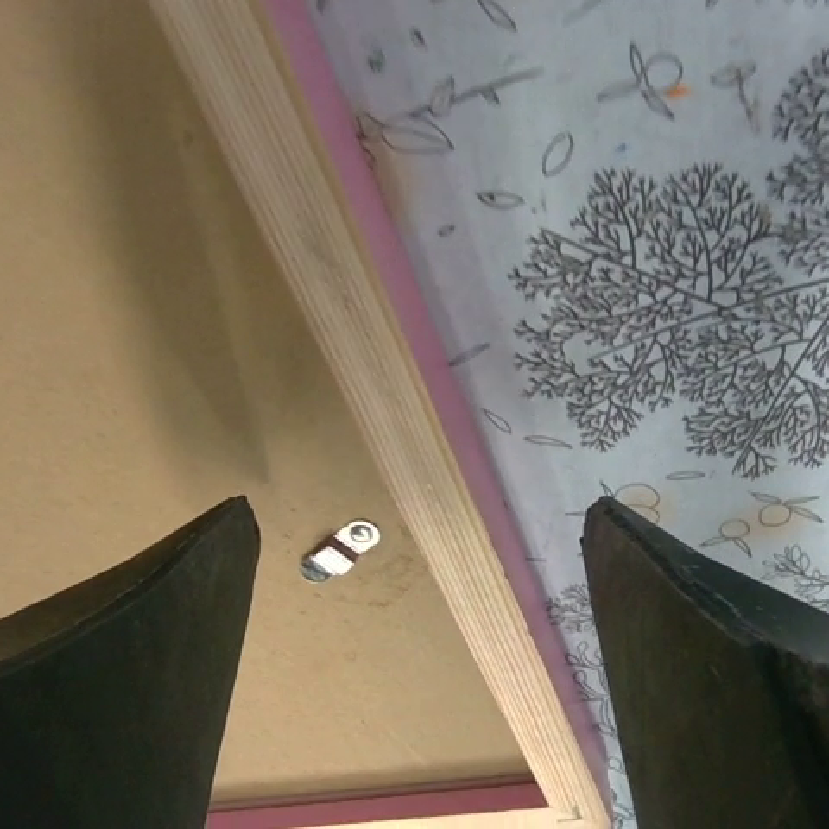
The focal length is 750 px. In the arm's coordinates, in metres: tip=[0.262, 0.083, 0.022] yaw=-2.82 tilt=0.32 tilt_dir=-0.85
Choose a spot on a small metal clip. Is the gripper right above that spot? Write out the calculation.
Small metal clip: pixel (351, 543)
Spot straight below the gripper: (423, 487)
Error right in the picture ~ -0.018 m
Error up in the picture ~ -0.022 m
Picture right, in the arm's axes = (cos(yaw), sin(yaw)) = (cos(-2.82), sin(-2.82)) = (-0.949, -0.316)
Picture up, in the arm's axes = (-sin(yaw), cos(yaw)) = (0.316, -0.949)
Move = error right * picture right + error up * picture up = -0.018 * (-0.949, -0.316) + (-0.022) * (0.316, -0.949) = (0.010, 0.027) m
Target = tip + move = (0.262, 0.083) + (0.010, 0.027) = (0.272, 0.110) m
Distance to move = sqrt(0.010**2 + 0.027**2) = 0.029 m
Lined up (within 0.02 m)? 0.029 >= 0.02, so no
